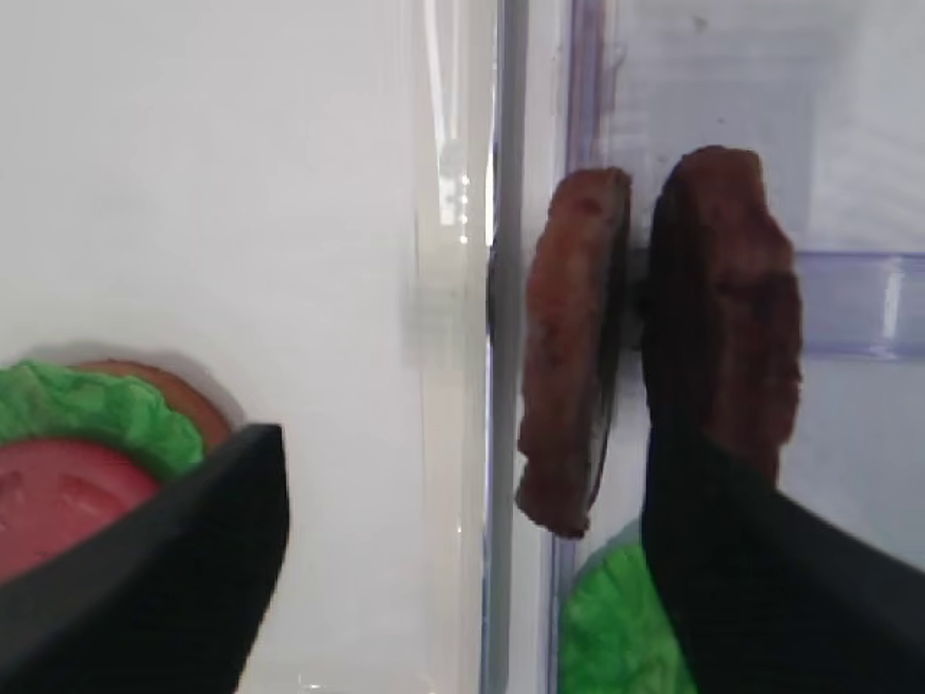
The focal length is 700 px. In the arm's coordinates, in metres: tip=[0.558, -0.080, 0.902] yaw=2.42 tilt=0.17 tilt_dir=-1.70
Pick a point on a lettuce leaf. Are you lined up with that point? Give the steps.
Lettuce leaf: at (620, 622)
Going straight down, the gripper lands at: (496, 321)
Gap right in the picture ~ 0.043 m
Gap up in the picture ~ -0.096 m
Picture right, in the arm's axes = (cos(yaw), sin(yaw)) = (cos(2.42), sin(2.42)) = (-0.751, 0.661)
Picture up, in the arm's axes = (-sin(yaw), cos(yaw)) = (-0.661, -0.751)
Move = gap right * picture right + gap up * picture up = 0.043 * (-0.751, 0.661) + (-0.096) * (-0.661, -0.751) = (0.031, 0.101) m
Target = tip + move = (0.558, -0.080) + (0.031, 0.101) = (0.589, 0.021) m
Length of the move = sqrt(0.031**2 + 0.101**2) = 0.106 m
Lined up (within 0.02 m)? 0.106 >= 0.02, so no
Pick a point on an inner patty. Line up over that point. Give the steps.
Inner patty: at (574, 349)
Going straight down, the gripper lands at: (496, 321)
Gap right in the picture ~ 0.019 m
Gap up in the picture ~ 0.016 m (as if seen from straight overhead; perspective puts the point's pixel below the landing spot)
Picture right, in the arm's axes = (cos(yaw), sin(yaw)) = (cos(2.42), sin(2.42)) = (-0.751, 0.661)
Picture up, in the arm's axes = (-sin(yaw), cos(yaw)) = (-0.661, -0.751)
Move = gap right * picture right + gap up * picture up = 0.019 * (-0.751, 0.661) + 0.016 * (-0.661, -0.751) = (-0.025, 0.001) m
Target = tip + move = (0.558, -0.080) + (-0.025, 0.001) = (0.533, -0.079) m
Length of the move = sqrt((-0.025)**2 + 0.001**2) = 0.025 m
Lined up to begin with (within 0.02 m)? 0.025 >= 0.02, so no
